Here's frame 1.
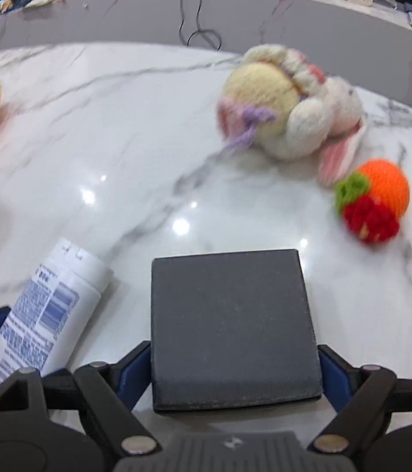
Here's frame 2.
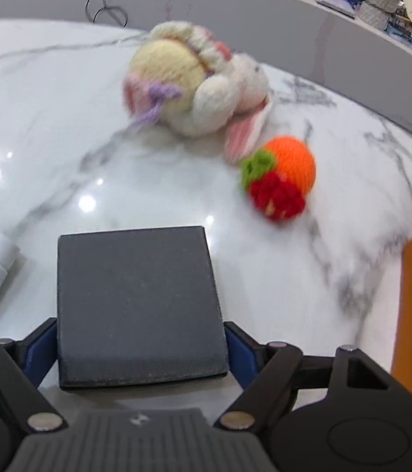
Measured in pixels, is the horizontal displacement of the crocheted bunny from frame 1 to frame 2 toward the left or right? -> Left
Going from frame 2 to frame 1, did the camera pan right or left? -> Left
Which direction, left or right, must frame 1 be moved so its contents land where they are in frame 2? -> Left
